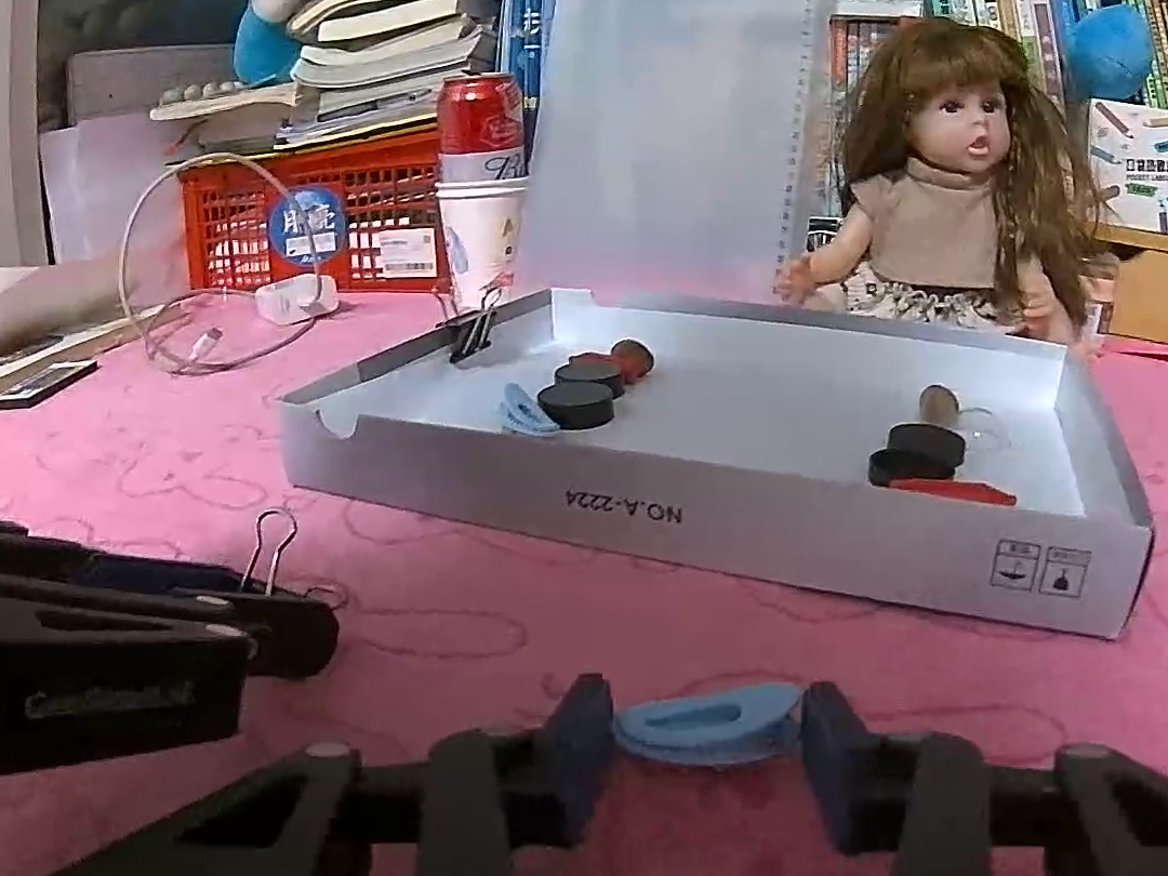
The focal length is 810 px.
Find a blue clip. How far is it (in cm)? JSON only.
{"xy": [705, 728], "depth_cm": 15.6}
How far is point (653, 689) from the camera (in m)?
0.194
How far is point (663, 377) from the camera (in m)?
0.405
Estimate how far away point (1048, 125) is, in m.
0.461
